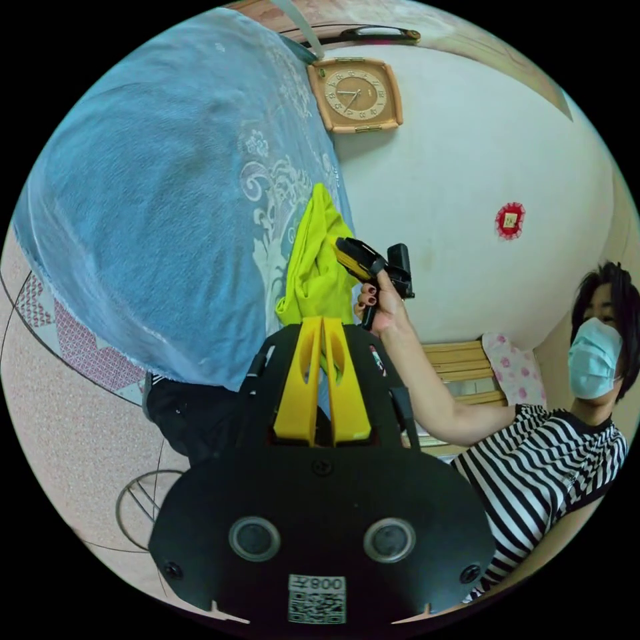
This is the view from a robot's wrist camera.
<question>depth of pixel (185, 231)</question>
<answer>9.4 centimeters</answer>
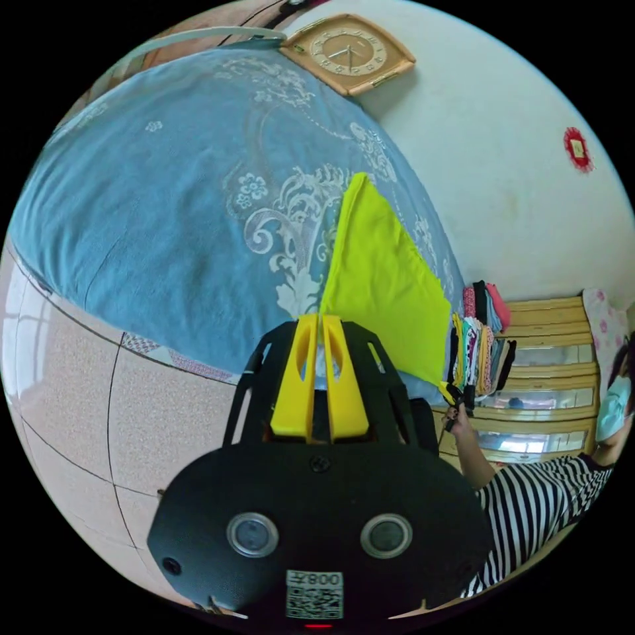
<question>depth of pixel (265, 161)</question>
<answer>19.8 centimeters</answer>
